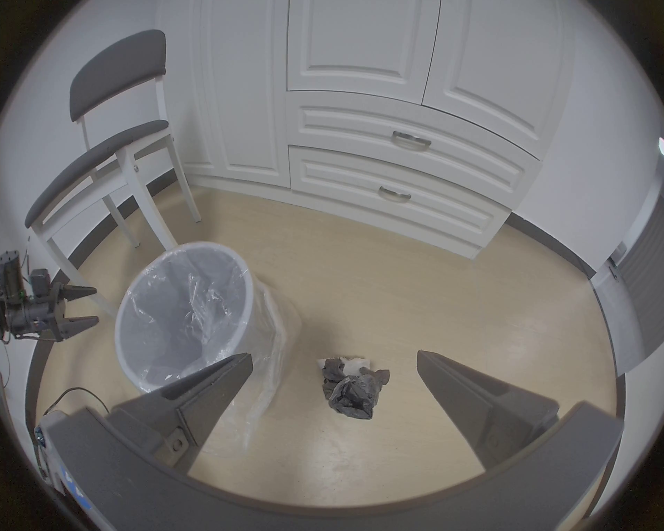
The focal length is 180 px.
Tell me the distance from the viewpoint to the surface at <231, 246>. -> Estimated at 587 mm.
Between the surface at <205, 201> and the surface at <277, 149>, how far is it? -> That's roughly 495 mm.
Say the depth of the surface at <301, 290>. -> Depth: 496 mm.
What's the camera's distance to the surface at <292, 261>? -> About 562 mm from the camera.
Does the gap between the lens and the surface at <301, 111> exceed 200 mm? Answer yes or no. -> yes
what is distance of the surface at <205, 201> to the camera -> The depth is 773 mm.
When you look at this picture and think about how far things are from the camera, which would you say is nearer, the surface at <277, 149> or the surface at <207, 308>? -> Closer: the surface at <207, 308>
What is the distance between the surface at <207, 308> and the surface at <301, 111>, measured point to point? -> Just about 594 mm.
